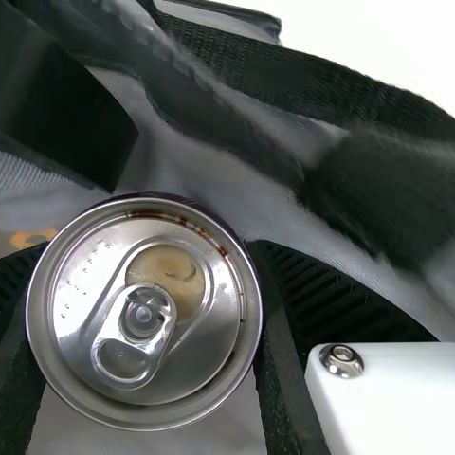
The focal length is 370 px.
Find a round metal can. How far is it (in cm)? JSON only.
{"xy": [143, 317], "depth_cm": 8.3}
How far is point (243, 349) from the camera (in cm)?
8.5
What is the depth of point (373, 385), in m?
0.06
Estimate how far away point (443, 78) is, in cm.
28.4
